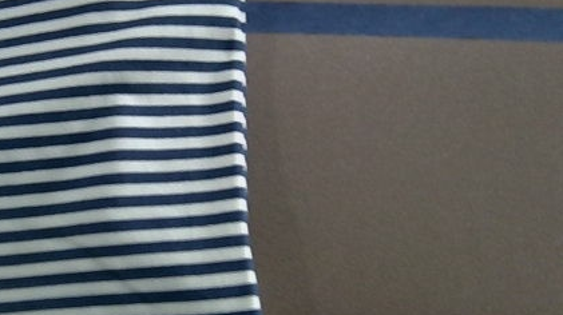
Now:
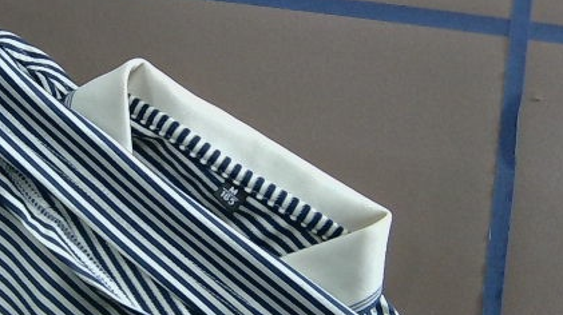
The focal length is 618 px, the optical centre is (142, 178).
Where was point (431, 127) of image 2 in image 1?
out of view
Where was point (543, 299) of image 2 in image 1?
out of view
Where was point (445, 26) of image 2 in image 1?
out of view
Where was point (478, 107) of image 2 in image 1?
out of view
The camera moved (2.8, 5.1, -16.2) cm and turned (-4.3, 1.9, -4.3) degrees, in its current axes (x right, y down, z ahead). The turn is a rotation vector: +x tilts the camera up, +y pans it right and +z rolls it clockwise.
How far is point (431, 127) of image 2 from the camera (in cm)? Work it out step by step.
In image 1: out of view, so can't triangulate
Estimated depth ≈ 32.5 cm
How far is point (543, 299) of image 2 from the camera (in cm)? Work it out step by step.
In image 1: out of view, so can't triangulate
Estimated depth ≈ 31.0 cm
